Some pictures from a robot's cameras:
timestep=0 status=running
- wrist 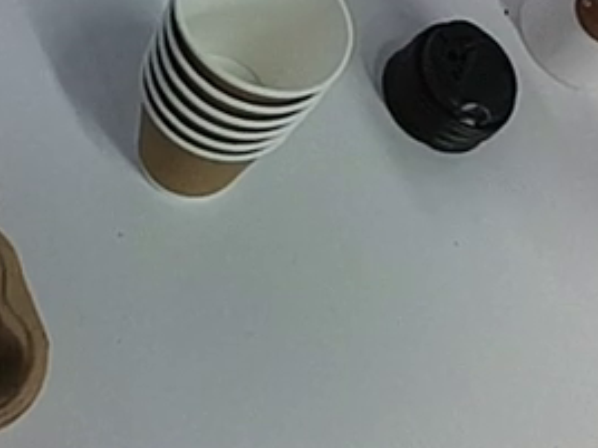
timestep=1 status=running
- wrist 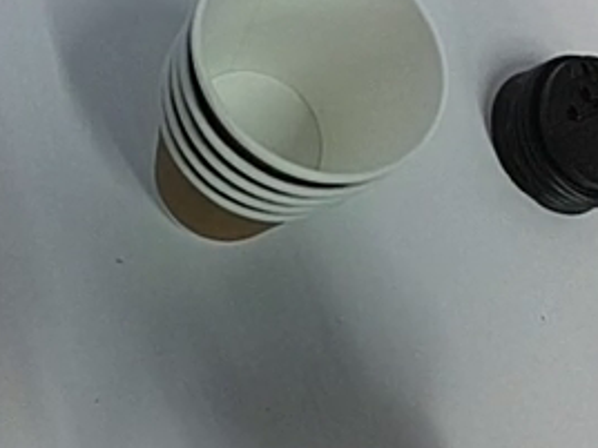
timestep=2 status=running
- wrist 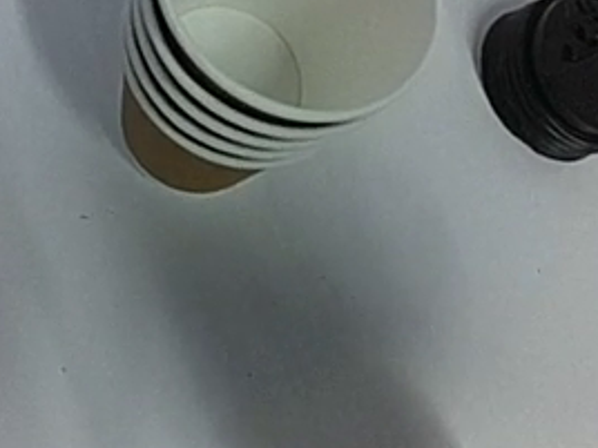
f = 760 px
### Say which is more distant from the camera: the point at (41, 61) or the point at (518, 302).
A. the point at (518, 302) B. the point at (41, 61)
A

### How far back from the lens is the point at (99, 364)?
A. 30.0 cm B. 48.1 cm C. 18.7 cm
A

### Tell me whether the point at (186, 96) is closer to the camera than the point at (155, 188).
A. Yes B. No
A

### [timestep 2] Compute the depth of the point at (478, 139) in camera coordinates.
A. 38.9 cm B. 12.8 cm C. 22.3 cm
A

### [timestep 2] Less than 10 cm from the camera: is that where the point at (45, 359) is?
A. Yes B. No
B

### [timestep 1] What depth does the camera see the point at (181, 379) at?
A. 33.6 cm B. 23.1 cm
A

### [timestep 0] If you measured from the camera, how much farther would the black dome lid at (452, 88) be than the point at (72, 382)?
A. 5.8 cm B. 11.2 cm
B

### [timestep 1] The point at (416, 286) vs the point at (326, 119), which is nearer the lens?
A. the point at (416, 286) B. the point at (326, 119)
B

